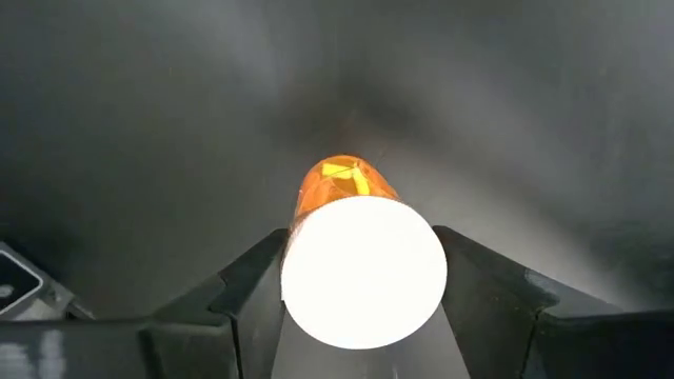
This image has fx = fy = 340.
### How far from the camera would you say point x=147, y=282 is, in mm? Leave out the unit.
261

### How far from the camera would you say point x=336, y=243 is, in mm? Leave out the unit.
84

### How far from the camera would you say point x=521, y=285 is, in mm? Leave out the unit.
68

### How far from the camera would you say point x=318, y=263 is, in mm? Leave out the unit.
85

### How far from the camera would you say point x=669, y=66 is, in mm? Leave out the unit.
193

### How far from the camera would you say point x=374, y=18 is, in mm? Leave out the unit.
197

